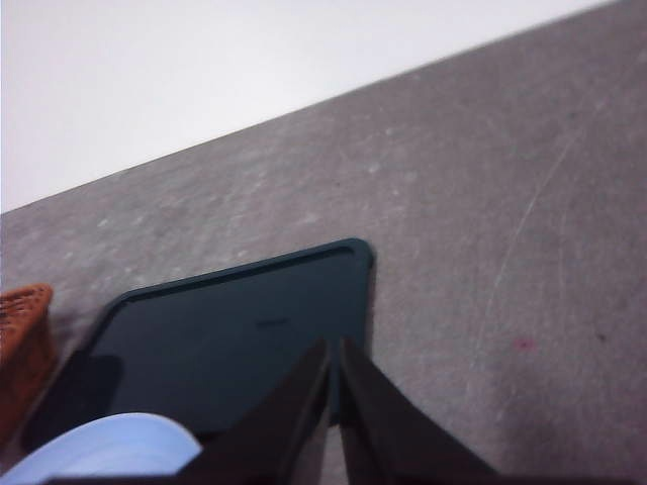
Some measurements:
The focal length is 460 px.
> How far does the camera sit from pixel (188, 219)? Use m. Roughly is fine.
Approximately 0.54 meters.
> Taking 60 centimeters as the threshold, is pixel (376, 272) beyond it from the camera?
No.
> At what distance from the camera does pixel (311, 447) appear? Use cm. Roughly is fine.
Approximately 8 centimeters.
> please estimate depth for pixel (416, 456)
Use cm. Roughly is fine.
Approximately 7 centimeters.
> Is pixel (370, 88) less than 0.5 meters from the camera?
No.
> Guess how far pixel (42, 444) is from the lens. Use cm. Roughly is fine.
Approximately 32 centimeters.
